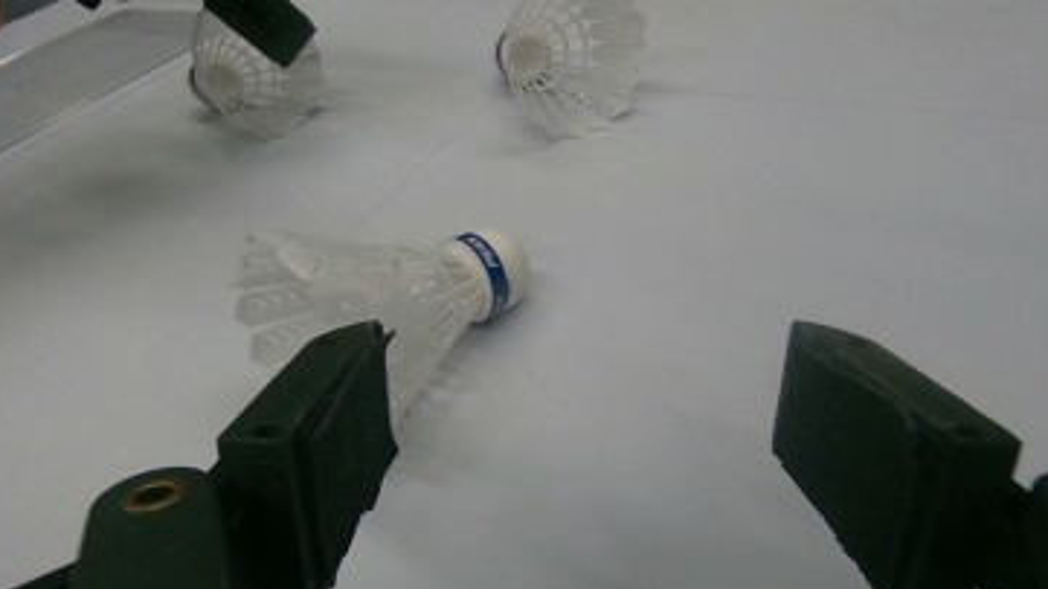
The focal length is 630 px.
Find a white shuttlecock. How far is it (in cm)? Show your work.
Position in the image: (570, 47)
Edge pixels: (503, 68), (637, 68)
Apparent size = 637 − 503 = 134 px
Physical size ≈ 6.1 cm
Depth = focal length × physical size ÷ apparent size = 630 × 6.1 ÷ 134 = 28.7 cm
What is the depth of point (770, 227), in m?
0.208
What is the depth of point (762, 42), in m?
0.307
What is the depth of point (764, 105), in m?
0.264
